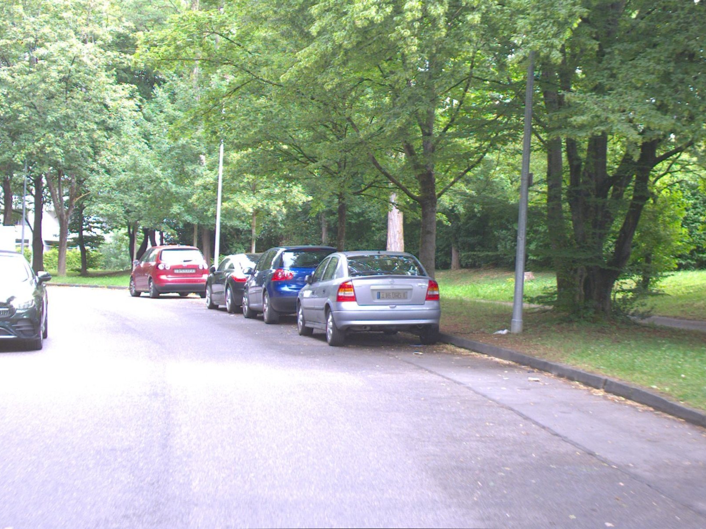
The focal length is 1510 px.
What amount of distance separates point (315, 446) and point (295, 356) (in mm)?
9138

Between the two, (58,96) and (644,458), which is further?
(58,96)

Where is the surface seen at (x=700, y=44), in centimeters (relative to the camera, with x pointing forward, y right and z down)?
(1865, 429, -271)

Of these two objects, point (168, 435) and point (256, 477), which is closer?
point (256, 477)

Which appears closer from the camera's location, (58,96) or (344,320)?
(344,320)

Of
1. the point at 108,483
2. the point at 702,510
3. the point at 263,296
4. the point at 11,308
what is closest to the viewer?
the point at 702,510

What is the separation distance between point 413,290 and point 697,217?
1855 centimetres

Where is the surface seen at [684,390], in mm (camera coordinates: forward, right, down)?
(14013, 3070, 1166)

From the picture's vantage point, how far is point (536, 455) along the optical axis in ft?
36.4

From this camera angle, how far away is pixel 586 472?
10.3 m

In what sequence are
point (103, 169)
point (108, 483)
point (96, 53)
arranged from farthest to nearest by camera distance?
point (103, 169) > point (96, 53) > point (108, 483)

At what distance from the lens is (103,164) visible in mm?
68477

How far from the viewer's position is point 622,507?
8835mm

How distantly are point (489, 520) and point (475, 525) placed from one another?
0.32 feet

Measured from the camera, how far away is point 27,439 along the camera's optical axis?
1157 centimetres

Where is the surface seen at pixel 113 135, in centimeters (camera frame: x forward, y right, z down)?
(6763, -1071, -574)

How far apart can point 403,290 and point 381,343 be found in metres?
1.58

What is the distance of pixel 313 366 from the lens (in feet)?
61.8

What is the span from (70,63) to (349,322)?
177ft

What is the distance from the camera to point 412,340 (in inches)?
933

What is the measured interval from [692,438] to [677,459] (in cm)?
137

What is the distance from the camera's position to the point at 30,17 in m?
69.0

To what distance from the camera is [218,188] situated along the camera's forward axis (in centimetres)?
5544
